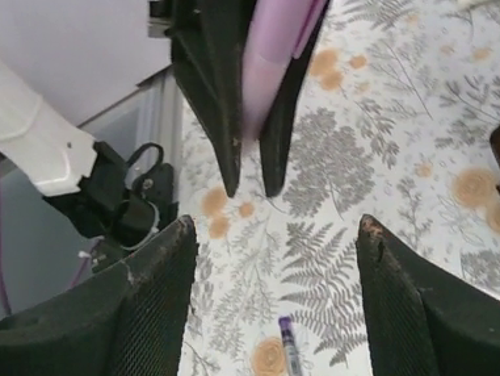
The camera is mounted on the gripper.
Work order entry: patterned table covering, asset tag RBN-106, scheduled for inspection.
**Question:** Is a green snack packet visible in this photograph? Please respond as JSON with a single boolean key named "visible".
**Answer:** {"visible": false}

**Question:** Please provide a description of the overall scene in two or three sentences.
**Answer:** The photograph looks down past two dark, ridged gripper fingers towards a pale surface printed with grey fronds and orange-tan circles. A slim white item with a purple end lies between the fingers, while black jaws and a pink item extend into view from above. To the left, beyond the edge of the surface, there is a white and black mechanical device with a cable.

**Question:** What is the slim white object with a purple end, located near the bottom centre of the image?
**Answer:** A pen or marker

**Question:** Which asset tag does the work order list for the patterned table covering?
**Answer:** RBN-106

